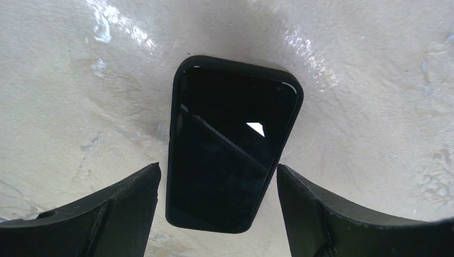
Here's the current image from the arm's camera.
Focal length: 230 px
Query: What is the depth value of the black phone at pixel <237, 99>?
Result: 5.3 inches
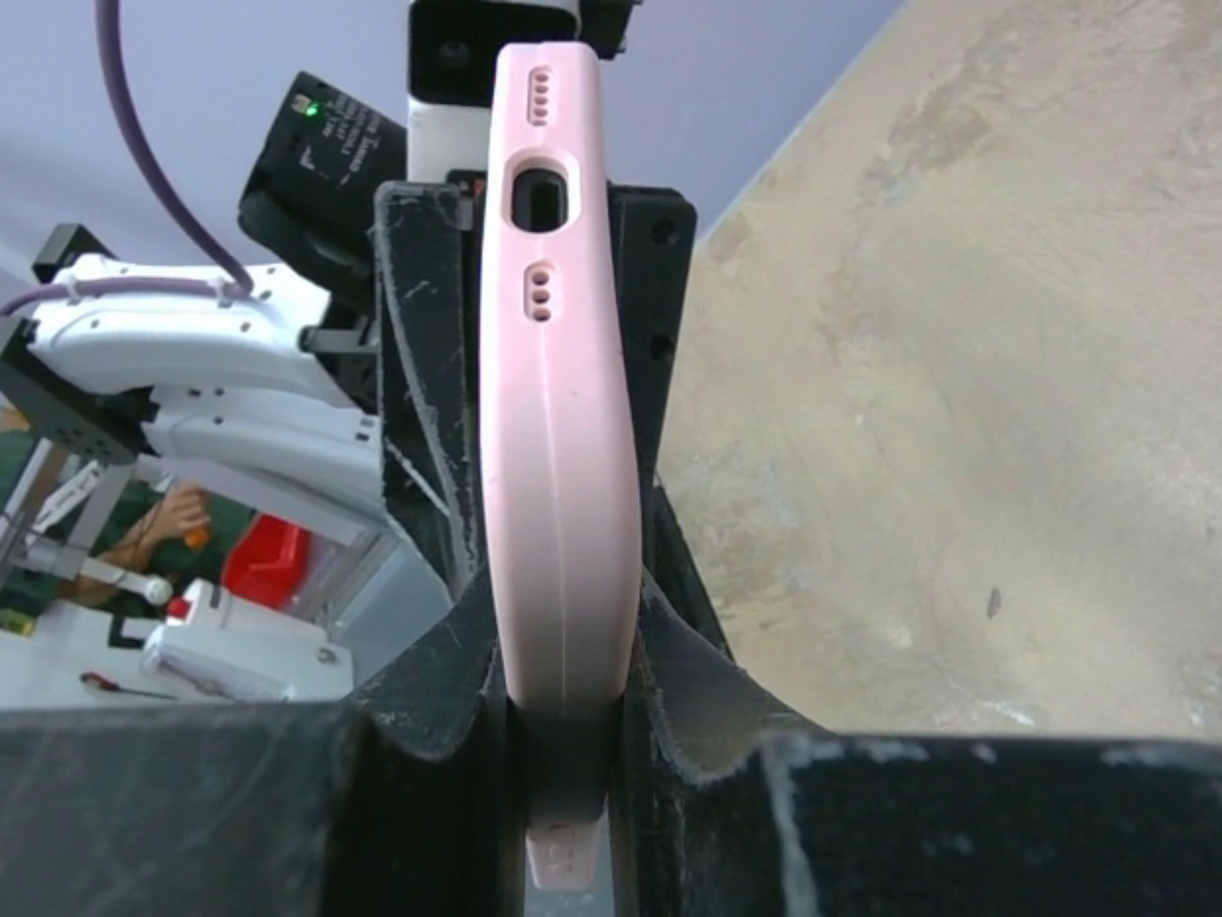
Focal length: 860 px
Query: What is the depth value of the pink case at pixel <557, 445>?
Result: 3.0 inches
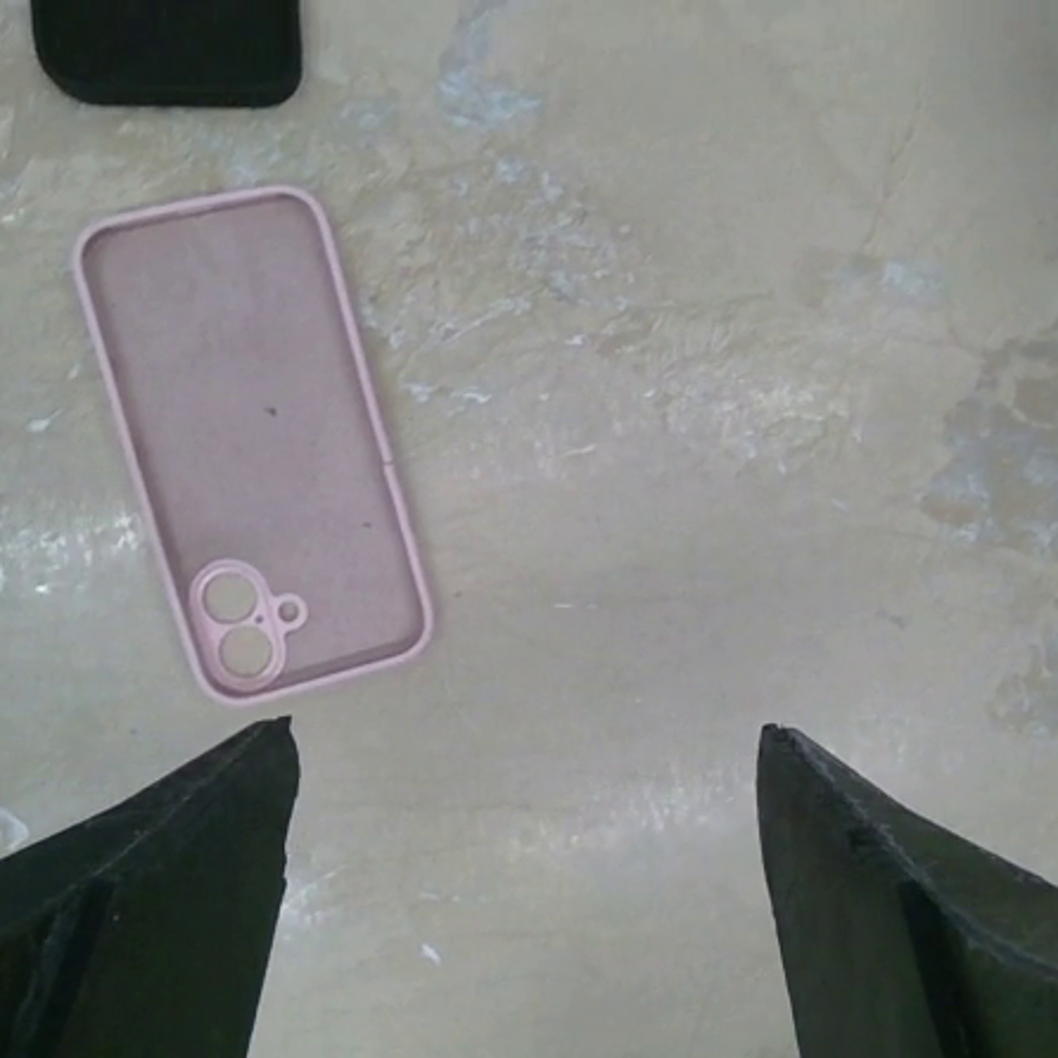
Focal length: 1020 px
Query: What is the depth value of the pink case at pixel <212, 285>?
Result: 12.4 inches
